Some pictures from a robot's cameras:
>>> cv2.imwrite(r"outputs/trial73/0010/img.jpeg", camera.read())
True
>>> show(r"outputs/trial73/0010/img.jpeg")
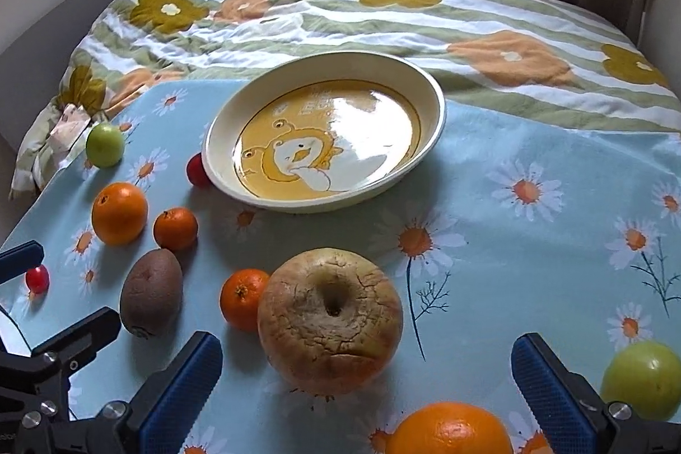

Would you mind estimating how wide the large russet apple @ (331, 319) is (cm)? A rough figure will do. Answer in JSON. {"result_cm": 7}
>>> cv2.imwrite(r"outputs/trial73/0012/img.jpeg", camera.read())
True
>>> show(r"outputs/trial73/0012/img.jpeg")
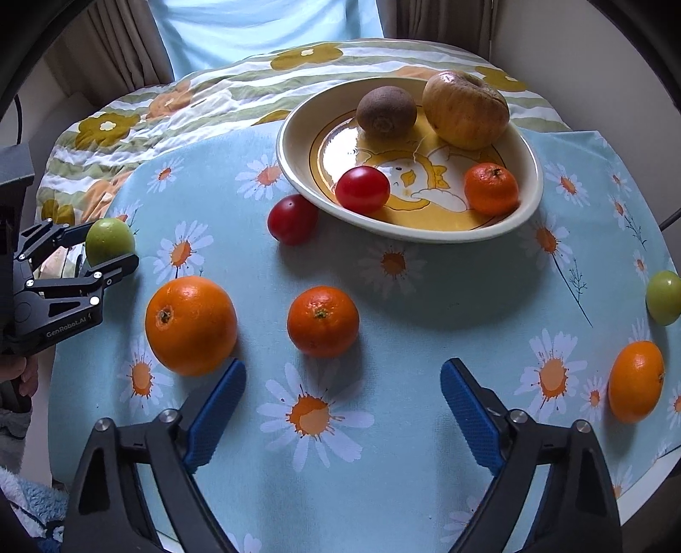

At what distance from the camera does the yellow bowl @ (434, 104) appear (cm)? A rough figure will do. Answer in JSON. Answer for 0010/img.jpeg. {"result_cm": 26}
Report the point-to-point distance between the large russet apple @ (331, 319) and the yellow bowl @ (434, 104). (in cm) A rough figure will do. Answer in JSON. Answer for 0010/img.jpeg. {"result_cm": 19}
